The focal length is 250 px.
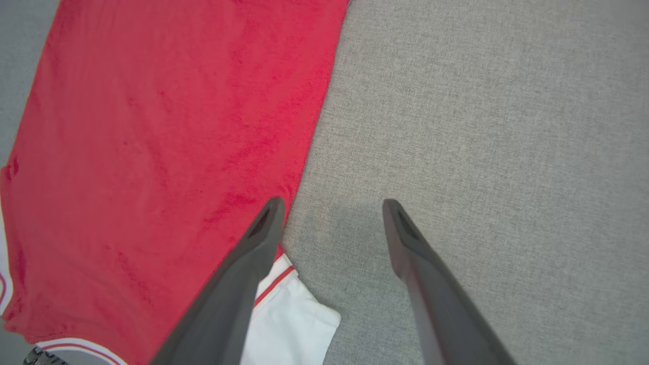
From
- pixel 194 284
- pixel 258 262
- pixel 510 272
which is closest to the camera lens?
pixel 258 262

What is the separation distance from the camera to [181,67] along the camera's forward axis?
222 millimetres

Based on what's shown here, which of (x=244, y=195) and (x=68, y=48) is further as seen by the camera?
(x=68, y=48)

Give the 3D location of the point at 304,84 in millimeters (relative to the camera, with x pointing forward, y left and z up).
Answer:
(204, 16, 81)

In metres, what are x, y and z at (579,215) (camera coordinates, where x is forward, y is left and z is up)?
(0.172, -0.185, -0.023)

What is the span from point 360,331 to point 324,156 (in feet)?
0.44

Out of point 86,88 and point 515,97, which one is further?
point 86,88

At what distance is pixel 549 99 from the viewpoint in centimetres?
18.4

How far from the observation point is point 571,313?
16.7 centimetres

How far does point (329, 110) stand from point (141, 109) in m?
0.17

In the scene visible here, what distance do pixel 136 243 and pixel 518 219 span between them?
30.7 centimetres

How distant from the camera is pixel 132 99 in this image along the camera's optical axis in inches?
8.86

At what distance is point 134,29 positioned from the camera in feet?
0.78

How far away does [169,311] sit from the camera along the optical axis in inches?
8.04

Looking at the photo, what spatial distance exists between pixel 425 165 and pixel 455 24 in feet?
0.41

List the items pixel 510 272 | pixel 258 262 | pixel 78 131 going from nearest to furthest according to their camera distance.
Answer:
pixel 258 262 → pixel 510 272 → pixel 78 131

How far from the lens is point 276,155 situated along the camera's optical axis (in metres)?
0.20

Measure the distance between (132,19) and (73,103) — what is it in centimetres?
10.3

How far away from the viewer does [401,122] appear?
192 mm

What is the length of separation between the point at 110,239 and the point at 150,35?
196 millimetres

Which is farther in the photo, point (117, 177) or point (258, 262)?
point (117, 177)

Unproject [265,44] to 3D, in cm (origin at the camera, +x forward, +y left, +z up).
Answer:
(21.3, 5.1, 12.1)

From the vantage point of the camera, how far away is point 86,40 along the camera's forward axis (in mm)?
244
